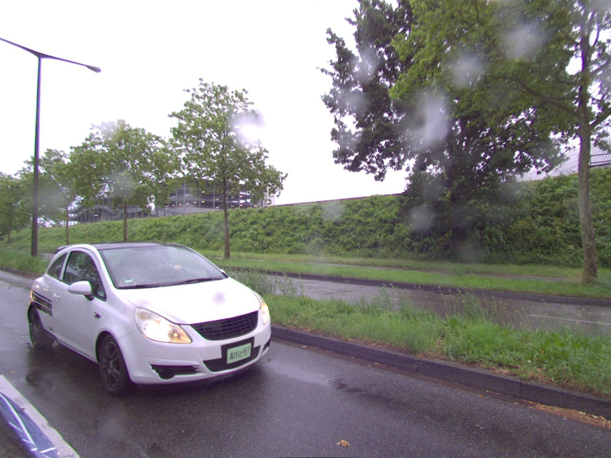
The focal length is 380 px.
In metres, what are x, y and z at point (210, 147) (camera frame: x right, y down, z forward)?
(-5.30, -4.45, 21.55)

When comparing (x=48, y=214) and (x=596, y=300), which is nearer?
(x=596, y=300)

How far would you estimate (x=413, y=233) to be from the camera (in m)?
24.3

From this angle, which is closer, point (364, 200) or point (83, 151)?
point (83, 151)

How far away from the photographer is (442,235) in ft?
91.2

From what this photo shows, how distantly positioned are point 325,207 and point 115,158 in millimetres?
20608

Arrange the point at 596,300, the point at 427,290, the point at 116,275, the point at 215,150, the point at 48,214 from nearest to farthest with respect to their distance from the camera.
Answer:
the point at 116,275 → the point at 596,300 → the point at 427,290 → the point at 215,150 → the point at 48,214

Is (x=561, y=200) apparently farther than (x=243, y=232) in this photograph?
No

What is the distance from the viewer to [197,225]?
182 feet

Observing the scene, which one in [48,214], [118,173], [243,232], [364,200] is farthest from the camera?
[48,214]

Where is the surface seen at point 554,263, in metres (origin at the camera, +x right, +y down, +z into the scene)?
(13.56, 1.82, 20.25)

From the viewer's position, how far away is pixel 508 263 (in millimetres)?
21850

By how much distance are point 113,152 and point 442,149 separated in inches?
1030

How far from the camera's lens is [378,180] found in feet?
77.0

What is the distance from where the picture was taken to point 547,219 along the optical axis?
78.0 ft

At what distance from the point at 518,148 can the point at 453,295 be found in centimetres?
1211

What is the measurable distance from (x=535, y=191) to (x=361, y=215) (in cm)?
1445

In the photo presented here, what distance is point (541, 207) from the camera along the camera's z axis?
25.0 meters

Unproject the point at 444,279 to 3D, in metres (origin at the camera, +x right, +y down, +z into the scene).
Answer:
(4.87, 1.73, 13.15)

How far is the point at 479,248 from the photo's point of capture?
24563 mm

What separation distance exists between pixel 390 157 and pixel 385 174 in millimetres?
2060

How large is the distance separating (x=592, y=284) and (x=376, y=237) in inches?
799

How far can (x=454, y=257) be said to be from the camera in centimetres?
2399
